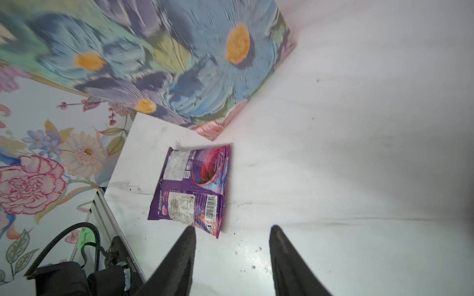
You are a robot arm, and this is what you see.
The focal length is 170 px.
Q1. Forward gap along the tool axis between gripper tips and the purple pouch @ (188, 198)?
1: 9.4 cm
2: 14.5 cm
3: 3.9 cm
4: 6.0 cm
A1. 2

Q2. Where is the purple pouch @ (188, 198) left-right relative to the gripper fingers, and how far?
1: 6.8 cm to the left
2: 6.8 cm to the right
A2. 1

